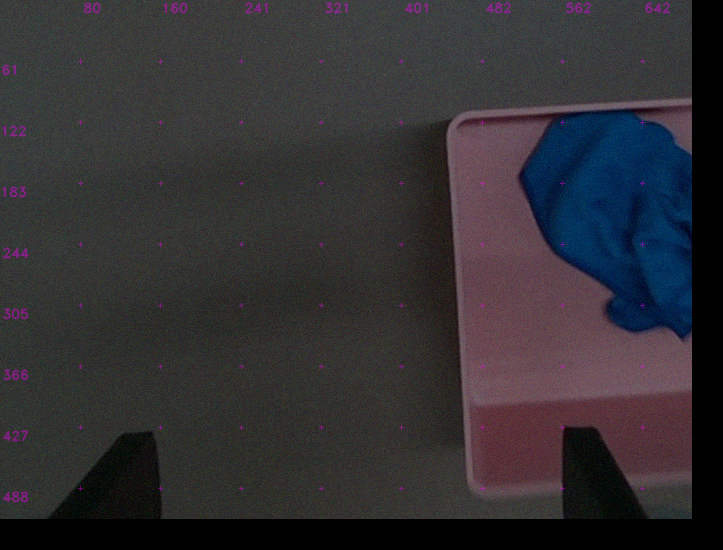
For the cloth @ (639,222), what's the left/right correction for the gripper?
0.171 m right
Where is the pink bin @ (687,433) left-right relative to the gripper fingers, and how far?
0.209 m right
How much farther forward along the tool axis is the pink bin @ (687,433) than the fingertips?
0.293 m
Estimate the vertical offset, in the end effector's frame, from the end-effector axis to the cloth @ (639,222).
0.005 m up
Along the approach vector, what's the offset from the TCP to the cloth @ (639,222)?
0.299 m
